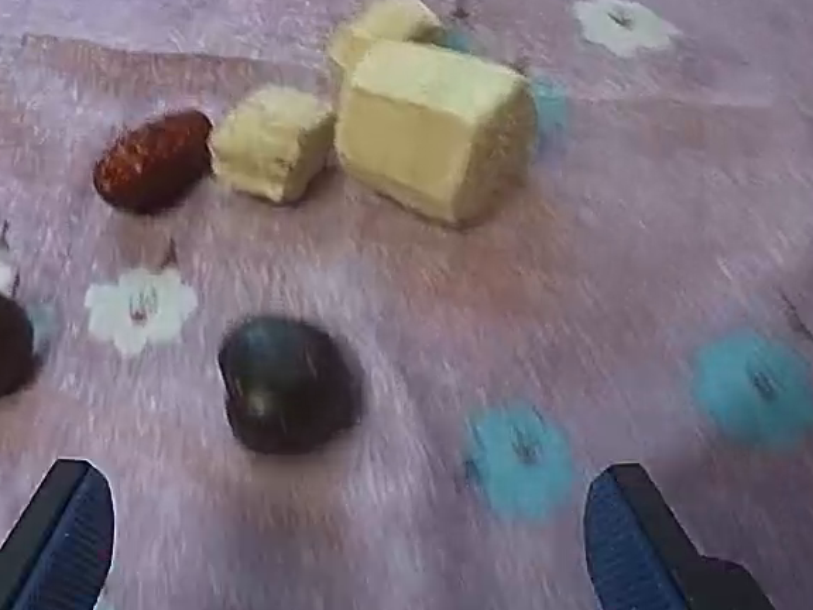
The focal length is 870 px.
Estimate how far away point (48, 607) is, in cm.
9.0
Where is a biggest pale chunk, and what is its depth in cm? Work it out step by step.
Location: (435, 132)
Edges: (342, 102), (528, 162)
Size in the image = sqrt((528 - 342)**2 + (162 - 102)**2) = 195 px
True size ~ 4.1 cm
Distance = focal length * true size / size in the image = 870 * 4.1 / 195 = 18.3 cm
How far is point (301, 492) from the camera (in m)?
0.154
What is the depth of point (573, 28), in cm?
21.1
